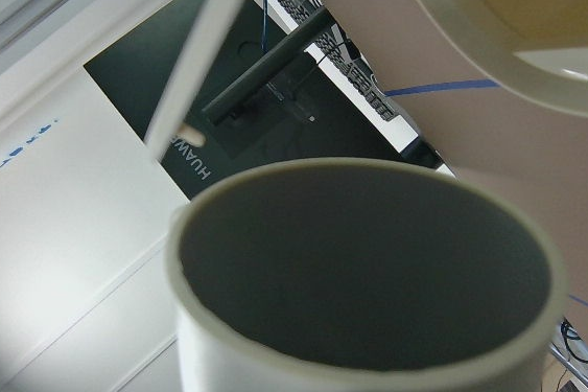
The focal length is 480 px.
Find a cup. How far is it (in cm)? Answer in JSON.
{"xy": [342, 279], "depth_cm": 14.9}
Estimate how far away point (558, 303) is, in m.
0.101
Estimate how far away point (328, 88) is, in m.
0.835
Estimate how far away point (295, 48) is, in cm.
75.7
